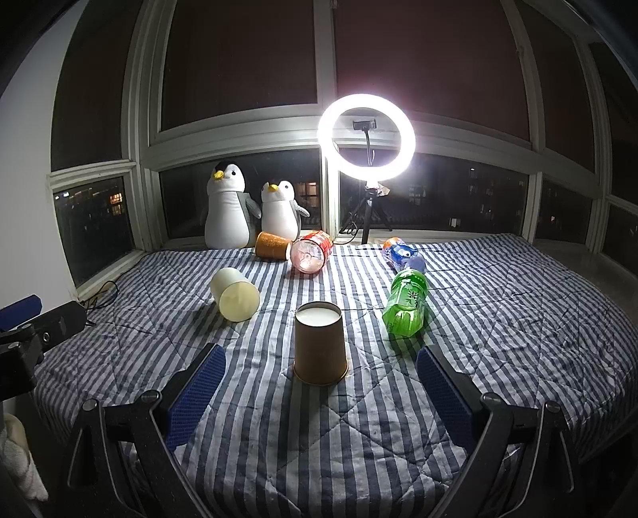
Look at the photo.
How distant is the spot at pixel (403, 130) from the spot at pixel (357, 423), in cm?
Looks like 62.9 cm.
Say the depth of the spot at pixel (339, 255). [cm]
It's 67.6 cm away.
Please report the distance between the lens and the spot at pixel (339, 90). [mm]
That's 637 mm.
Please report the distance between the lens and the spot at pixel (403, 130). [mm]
About 524 mm.
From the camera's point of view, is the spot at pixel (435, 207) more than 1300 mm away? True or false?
False.
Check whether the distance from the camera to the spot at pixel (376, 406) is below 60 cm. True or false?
True.
